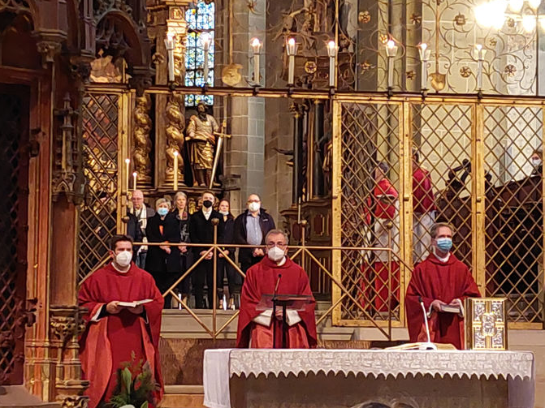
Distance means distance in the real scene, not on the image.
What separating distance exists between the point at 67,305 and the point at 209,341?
21.3 ft

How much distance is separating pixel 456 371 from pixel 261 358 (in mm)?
1506

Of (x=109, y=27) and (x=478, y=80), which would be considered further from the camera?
(x=478, y=80)

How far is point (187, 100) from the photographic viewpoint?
22.1 metres

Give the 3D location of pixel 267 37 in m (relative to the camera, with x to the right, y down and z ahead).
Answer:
(-0.09, -3.00, 23.00)

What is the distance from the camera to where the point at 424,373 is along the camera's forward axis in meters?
9.65

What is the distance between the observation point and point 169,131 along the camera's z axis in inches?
826

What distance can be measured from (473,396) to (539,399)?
13.2 feet

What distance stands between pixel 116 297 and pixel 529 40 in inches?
441

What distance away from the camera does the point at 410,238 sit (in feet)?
47.0

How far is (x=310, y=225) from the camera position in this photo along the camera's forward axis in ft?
59.0

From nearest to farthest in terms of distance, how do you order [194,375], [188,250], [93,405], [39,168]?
[39,168] → [93,405] → [194,375] → [188,250]

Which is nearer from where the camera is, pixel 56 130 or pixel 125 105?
pixel 56 130

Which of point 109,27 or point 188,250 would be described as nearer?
point 109,27

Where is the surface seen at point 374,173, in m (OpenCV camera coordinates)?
(1.27, -0.38, 15.97)

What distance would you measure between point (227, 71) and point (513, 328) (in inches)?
175

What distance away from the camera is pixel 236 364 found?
30.6 ft

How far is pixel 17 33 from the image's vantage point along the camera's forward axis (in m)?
6.50

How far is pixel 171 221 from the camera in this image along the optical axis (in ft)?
51.4

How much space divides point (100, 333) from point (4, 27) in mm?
5148

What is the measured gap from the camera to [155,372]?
11159 mm

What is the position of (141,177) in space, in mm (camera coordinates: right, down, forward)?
(-2104, -432, 20467)

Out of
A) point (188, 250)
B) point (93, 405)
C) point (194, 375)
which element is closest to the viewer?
point (93, 405)
